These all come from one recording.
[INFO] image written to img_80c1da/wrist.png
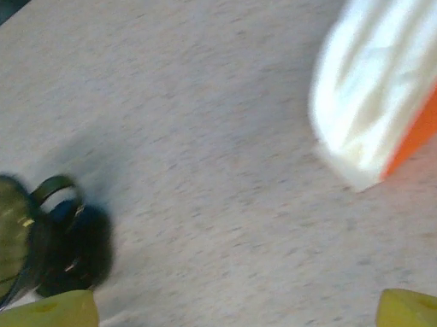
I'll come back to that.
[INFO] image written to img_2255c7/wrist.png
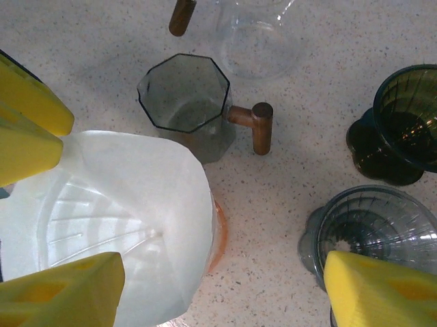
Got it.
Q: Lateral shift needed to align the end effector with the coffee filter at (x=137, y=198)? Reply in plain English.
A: The side offset from the fingertips to the coffee filter at (x=137, y=198) works out to 4.8 cm left.
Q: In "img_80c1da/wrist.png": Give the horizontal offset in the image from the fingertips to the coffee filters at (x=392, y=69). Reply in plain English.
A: Measured left/right from the fingertips, the coffee filters at (x=392, y=69) sit 7.6 cm right.
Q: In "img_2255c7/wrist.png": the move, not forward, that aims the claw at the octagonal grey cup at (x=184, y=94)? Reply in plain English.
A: For the TCP to aim directly at the octagonal grey cup at (x=184, y=94), the required in-plane correction is 4.6 cm left and 0.6 cm up.
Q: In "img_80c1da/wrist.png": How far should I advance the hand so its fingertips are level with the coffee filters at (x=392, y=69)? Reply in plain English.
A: The forward distance from the fingertips along the tool axis to the coffee filters at (x=392, y=69) is 10.0 cm.
